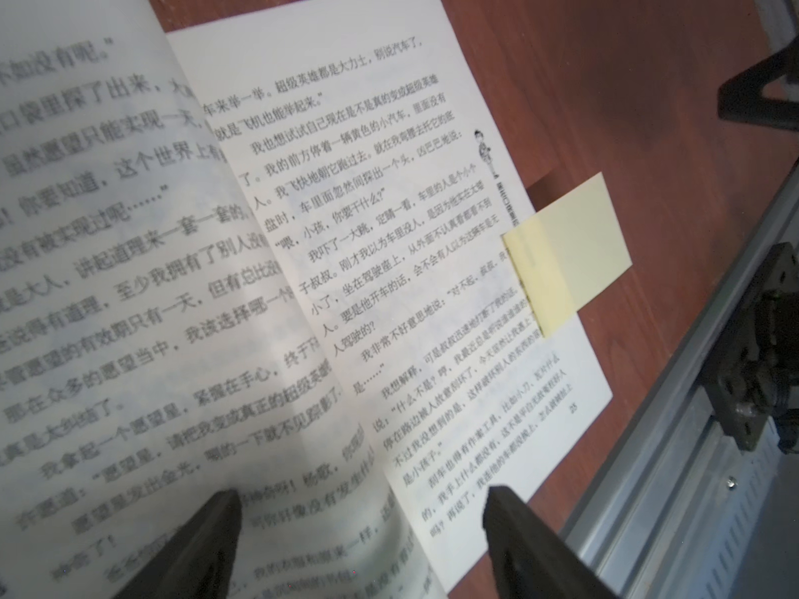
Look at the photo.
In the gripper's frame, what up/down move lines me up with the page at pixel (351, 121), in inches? 3.5 in up
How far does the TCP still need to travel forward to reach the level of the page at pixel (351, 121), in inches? ~3.5 in
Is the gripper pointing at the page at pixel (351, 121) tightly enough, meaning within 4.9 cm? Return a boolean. false
